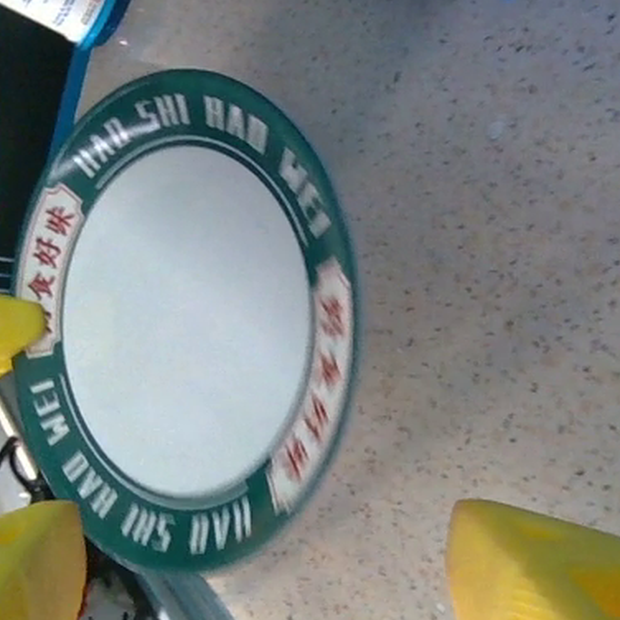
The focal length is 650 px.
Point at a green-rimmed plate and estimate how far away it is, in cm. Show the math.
Pixel: (188, 263)
Edge pixels: (186, 71), (186, 569)
Apparent size = 569 - 71 = 498 px
True size: about 17.2 cm
Depth = focal length * true size / apparent size = 650 * 17.2 / 498 = 22.4 cm
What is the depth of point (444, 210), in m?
0.27
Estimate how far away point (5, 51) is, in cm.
63.3
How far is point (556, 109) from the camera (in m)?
0.24
